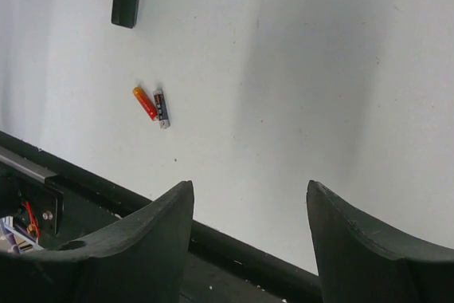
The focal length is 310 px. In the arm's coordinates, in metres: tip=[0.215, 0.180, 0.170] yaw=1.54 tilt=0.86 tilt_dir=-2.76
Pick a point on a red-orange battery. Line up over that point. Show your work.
Red-orange battery: at (139, 94)
Where the gripper would land: (322, 153)
Offset right in the picture: about -0.203 m
Offset up in the picture: about 0.059 m
Picture right, in the arm's axes = (cos(yaw), sin(yaw)) = (cos(1.54), sin(1.54)) = (0.031, 1.000)
Picture up, in the arm's axes = (-sin(yaw), cos(yaw)) = (-1.000, 0.031)
Move = offset right * picture right + offset up * picture up = -0.203 * (0.031, 1.000) + 0.059 * (-1.000, 0.031) = (-0.065, -0.201) m
New position = tip + move = (0.215, 0.180) + (-0.065, -0.201) = (0.150, -0.021) m
Distance to move = sqrt((-0.065)^2 + (-0.201)^2) = 0.211 m
Lined up before moving (within 0.02 m)? 0.211 >= 0.02, so no
